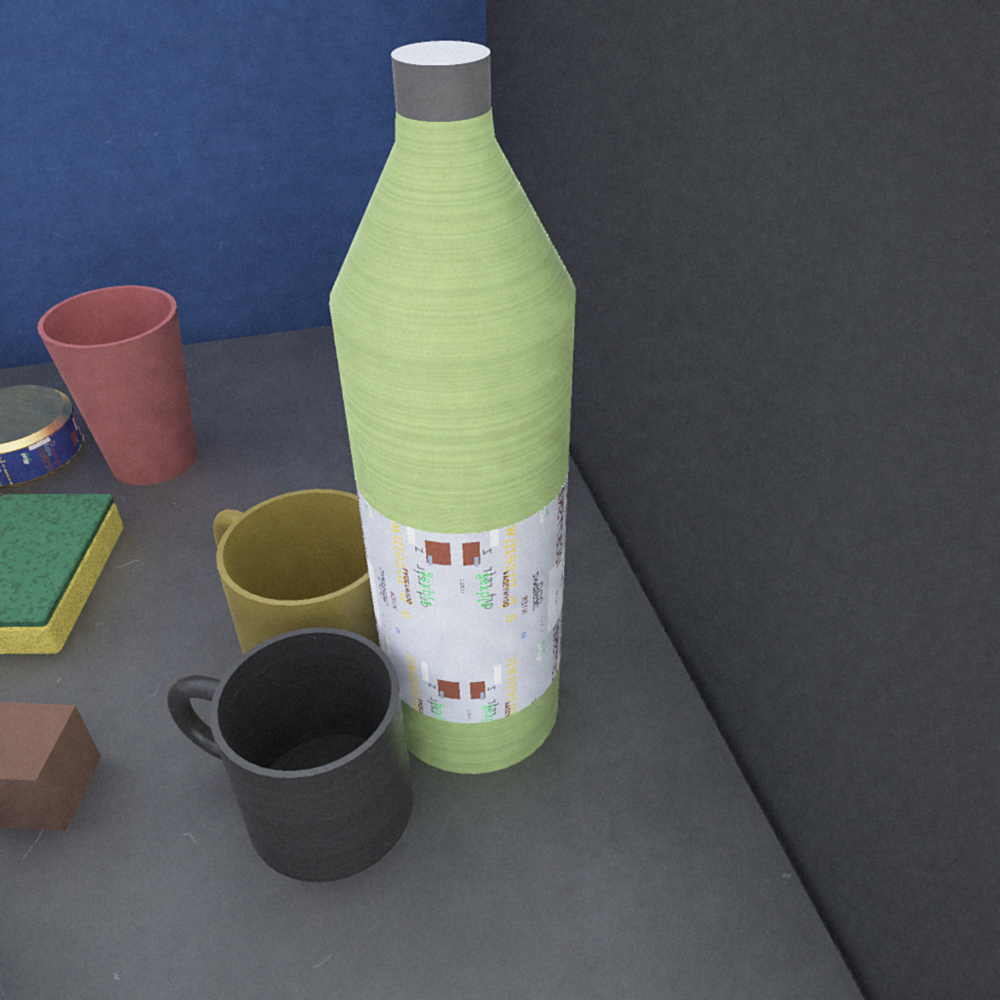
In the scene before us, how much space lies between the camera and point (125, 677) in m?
0.48

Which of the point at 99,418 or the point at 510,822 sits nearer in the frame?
the point at 510,822

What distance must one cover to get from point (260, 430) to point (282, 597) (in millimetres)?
199

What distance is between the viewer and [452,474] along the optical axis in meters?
0.32

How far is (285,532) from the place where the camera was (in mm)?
482

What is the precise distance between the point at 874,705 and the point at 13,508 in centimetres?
49.7

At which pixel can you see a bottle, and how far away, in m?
[459, 420], 0.303 m

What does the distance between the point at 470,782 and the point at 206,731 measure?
0.13m

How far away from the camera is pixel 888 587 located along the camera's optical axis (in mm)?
301

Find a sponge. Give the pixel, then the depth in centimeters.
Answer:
(50, 564), 51.2 centimeters

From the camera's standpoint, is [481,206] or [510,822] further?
[510,822]

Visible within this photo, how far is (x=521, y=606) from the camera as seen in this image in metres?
0.37

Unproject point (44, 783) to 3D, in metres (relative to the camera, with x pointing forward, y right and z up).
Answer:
(0.394, -0.201, -0.125)

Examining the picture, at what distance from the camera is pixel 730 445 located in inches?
15.67

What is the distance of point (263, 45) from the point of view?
653 mm

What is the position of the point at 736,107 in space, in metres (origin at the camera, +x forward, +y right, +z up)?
(0.344, 0.091, 0.151)

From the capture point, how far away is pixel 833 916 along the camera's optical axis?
379 mm

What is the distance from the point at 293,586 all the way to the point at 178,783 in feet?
0.40

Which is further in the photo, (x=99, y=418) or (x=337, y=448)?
(x=337, y=448)
